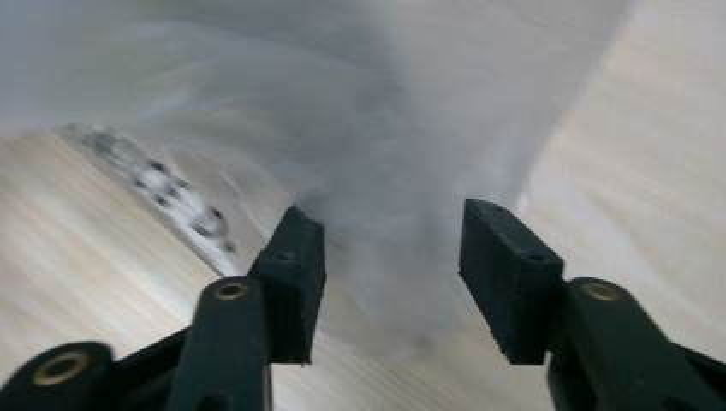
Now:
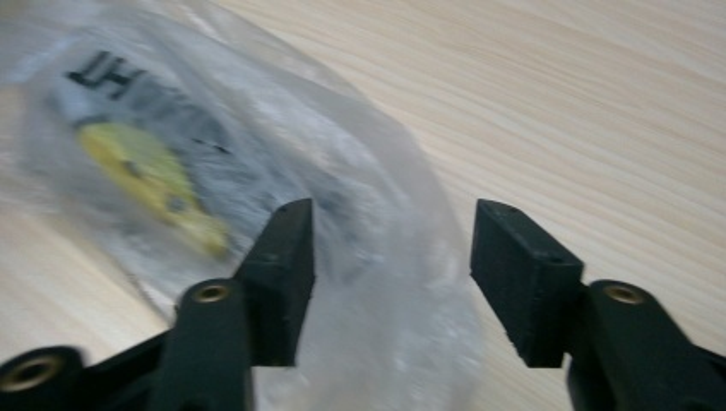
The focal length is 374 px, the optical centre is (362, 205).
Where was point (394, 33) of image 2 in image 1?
out of view
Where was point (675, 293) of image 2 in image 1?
out of view
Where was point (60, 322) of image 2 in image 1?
[85, 257]
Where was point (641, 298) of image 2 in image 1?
on the gripper
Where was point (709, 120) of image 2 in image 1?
out of view
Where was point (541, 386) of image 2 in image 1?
hidden
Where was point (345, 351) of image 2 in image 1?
[427, 315]
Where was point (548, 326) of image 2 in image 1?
on the gripper
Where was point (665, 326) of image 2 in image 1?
on the gripper
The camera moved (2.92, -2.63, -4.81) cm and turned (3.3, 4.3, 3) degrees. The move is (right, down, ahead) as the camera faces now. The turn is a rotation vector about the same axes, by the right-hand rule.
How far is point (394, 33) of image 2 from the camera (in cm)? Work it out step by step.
In image 1: out of view, so can't triangulate
Depth by eye: about 30.6 cm
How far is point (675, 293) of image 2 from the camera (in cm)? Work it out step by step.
In image 1: out of view, so can't triangulate
Depth by eye: about 21.9 cm
